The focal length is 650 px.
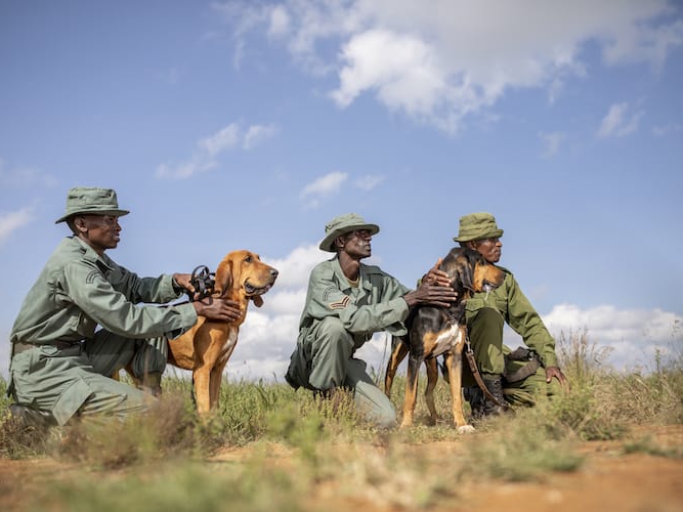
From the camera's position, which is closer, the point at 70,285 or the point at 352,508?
the point at 352,508

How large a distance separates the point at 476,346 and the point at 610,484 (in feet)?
14.1

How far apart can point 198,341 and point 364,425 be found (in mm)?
1797

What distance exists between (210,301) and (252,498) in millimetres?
3444

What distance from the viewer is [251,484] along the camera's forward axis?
312 centimetres

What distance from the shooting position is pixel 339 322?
6.87 meters

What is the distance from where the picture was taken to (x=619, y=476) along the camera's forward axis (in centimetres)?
339

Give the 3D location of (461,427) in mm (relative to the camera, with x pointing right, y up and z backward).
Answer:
(1194, -1711, -6470)

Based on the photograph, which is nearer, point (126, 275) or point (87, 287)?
point (87, 287)

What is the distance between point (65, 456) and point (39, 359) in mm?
1337

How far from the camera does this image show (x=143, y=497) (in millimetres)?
2740

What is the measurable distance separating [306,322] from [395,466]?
4.17 meters

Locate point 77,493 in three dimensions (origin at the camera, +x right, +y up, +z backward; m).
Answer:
(-1.20, -1.08, -2.97)

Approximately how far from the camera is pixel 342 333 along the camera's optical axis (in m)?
6.82

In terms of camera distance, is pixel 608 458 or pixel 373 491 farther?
pixel 608 458

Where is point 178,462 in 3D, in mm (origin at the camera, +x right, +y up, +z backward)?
(-1035, -1312, -4142)

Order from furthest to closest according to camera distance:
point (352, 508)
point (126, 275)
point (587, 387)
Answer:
point (126, 275) > point (587, 387) > point (352, 508)

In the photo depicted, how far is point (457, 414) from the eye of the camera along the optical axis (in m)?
6.67

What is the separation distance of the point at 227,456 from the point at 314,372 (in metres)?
1.90

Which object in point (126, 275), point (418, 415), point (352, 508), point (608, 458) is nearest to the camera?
point (352, 508)

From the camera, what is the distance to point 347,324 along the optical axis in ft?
22.5

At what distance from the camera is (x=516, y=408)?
754 centimetres

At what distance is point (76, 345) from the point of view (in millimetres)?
6166
